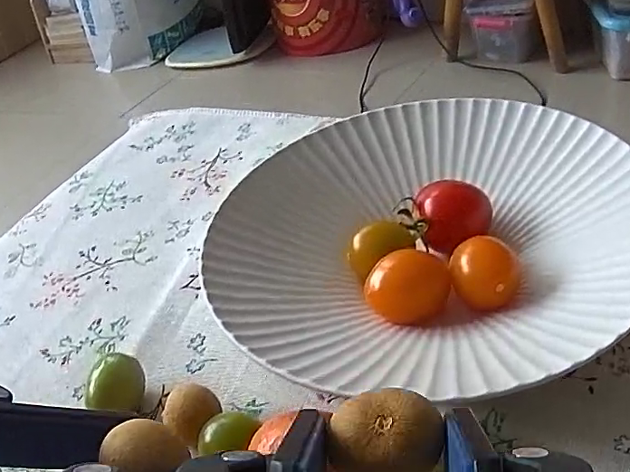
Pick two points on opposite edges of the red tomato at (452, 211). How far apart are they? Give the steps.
Real span ≈ 3.2 cm
Edges: (424, 226), (486, 195)
Span in the image = sqrt((486 - 424)^2 + (226 - 195)^2) = 69 px
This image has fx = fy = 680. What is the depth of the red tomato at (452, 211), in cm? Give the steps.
Depth = focal length * real span / span in the image = 680 * 3.2 / 69 = 31.5 cm
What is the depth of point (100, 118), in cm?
134.8
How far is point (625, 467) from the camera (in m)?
0.219
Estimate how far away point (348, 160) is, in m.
0.352
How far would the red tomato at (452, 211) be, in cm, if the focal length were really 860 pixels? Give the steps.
Depth = focal length * real span / span in the image = 860 * 3.2 / 69 = 39.9 cm
